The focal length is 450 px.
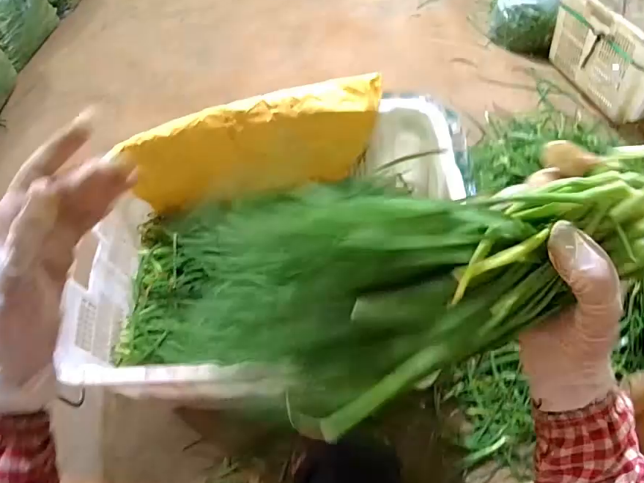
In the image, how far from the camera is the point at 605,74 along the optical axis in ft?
3.784

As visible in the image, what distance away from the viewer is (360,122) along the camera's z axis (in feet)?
2.642

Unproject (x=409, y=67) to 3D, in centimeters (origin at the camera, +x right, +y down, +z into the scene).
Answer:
(25.9, -57.3, 137.5)

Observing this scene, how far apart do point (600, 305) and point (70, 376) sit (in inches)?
26.75

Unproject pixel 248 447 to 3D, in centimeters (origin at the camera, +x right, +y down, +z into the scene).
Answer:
(-16.1, 39.1, 81.1)

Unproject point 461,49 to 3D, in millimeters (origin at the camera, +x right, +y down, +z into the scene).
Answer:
(457, -700, 1449)

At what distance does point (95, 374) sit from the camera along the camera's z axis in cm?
57.9

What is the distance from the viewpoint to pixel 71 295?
2.342 ft

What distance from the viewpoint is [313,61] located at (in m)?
1.438

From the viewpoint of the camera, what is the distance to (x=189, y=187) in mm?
918

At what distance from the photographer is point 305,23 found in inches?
63.54

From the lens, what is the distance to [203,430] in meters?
0.860

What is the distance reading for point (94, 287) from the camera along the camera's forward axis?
759 millimetres
